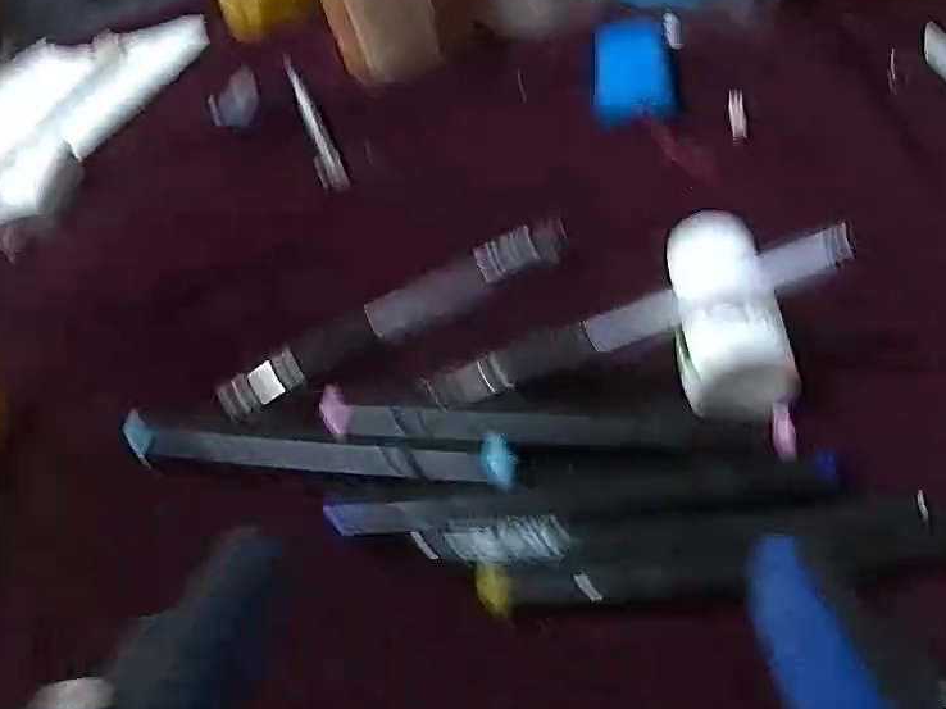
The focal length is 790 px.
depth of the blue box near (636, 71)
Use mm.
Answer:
343
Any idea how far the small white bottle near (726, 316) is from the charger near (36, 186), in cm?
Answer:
39.4
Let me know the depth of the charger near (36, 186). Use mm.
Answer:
398
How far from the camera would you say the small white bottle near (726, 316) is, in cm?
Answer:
21.7
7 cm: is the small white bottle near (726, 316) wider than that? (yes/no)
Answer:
no
